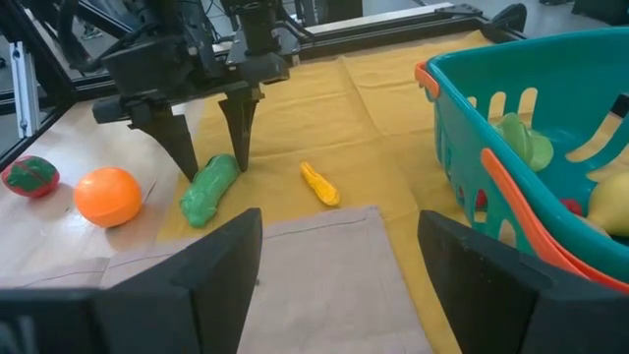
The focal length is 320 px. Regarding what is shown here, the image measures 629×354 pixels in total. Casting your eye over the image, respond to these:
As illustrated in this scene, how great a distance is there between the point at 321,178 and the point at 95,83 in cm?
50.3

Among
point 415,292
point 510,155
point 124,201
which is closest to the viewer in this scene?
point 510,155

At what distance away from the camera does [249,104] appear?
0.302 m

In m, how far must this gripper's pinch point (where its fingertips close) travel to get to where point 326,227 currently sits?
0.151

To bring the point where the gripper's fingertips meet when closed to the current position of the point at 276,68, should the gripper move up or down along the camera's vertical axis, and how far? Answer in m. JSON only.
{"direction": "up", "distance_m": 0.111}

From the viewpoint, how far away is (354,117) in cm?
37.8

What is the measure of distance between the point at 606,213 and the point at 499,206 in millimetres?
97

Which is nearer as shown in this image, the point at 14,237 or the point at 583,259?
the point at 583,259

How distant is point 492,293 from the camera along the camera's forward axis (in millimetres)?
71

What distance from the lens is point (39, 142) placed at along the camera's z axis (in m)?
0.460

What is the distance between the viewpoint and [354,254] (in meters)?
0.236

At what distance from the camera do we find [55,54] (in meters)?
0.524

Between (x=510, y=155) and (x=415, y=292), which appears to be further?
(x=415, y=292)

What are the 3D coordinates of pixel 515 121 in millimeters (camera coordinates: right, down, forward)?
(167, -44, 261)

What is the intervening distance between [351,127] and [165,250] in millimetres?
225

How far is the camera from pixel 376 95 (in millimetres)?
408

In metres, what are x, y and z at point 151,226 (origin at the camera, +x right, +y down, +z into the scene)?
(-0.147, 0.047, 0.291)

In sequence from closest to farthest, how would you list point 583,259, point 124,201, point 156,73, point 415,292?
point 583,259, point 415,292, point 156,73, point 124,201

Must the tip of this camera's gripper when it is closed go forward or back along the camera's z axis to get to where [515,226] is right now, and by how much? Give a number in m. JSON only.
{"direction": "forward", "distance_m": 0.050}

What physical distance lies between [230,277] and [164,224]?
9.69 inches

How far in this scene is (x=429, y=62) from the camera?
9.72 inches

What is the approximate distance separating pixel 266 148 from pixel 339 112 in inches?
4.03

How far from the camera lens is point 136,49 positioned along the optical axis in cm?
23.1

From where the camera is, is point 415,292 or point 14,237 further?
point 14,237

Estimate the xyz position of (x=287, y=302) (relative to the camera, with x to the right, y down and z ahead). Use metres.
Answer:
(-0.018, 0.089, 0.222)

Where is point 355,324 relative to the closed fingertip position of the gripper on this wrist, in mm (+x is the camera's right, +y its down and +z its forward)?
(16, 77, 93)

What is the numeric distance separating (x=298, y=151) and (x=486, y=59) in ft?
0.634
